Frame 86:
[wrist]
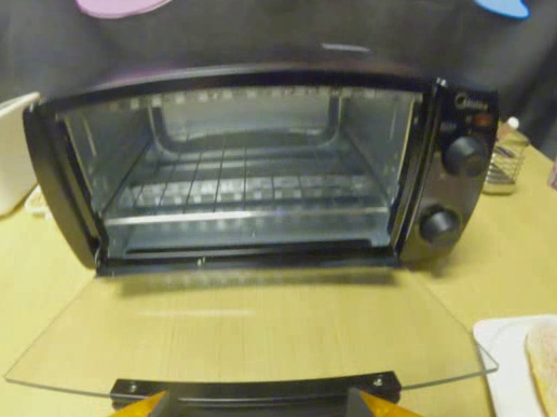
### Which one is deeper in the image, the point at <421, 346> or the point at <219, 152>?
the point at <219, 152>

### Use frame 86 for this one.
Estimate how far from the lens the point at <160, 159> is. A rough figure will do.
40 centimeters

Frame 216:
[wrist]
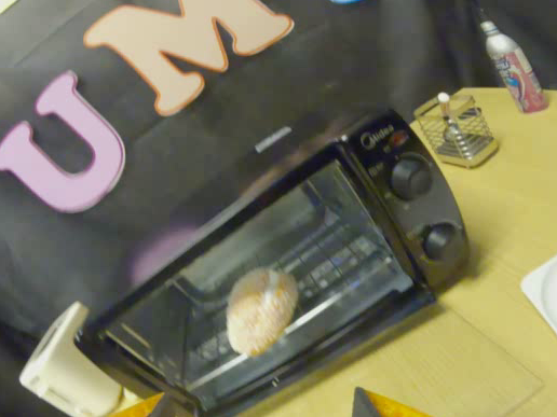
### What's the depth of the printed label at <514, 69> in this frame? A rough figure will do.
46 centimeters

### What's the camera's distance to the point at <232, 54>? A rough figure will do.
67 centimeters

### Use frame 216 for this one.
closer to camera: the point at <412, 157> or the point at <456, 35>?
the point at <412, 157>

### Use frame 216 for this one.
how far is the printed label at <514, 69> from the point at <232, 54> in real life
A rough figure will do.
54 centimeters

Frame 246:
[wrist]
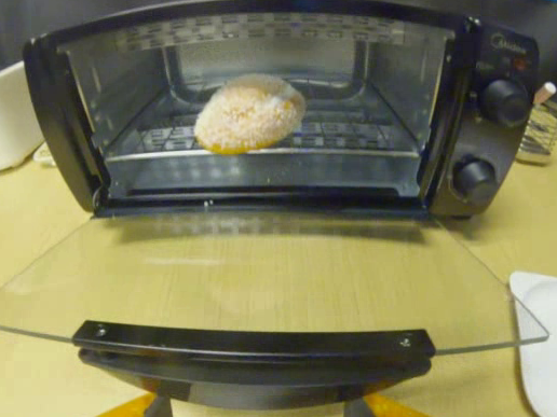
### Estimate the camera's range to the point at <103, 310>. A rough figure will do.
22 centimeters

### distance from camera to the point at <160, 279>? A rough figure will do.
24 centimeters

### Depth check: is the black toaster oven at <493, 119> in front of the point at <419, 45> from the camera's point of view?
yes

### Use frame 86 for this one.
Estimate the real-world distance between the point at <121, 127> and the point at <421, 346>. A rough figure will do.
35 centimeters

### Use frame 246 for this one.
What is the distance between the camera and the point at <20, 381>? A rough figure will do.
17 centimeters

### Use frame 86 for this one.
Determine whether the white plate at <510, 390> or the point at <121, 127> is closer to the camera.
the white plate at <510, 390>

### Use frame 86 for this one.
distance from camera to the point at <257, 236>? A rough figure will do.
30 centimeters

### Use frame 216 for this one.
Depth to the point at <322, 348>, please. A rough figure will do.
29 centimeters

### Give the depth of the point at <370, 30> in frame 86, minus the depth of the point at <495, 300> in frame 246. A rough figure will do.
39 centimeters

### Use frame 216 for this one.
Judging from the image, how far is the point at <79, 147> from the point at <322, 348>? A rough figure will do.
69 centimeters

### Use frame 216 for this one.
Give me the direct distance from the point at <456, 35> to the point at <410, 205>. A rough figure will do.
76 centimeters

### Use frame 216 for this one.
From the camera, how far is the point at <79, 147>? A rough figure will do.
68 centimeters

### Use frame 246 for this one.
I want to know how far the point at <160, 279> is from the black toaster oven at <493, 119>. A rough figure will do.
27 centimeters

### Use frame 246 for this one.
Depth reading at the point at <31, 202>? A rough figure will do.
34 centimeters

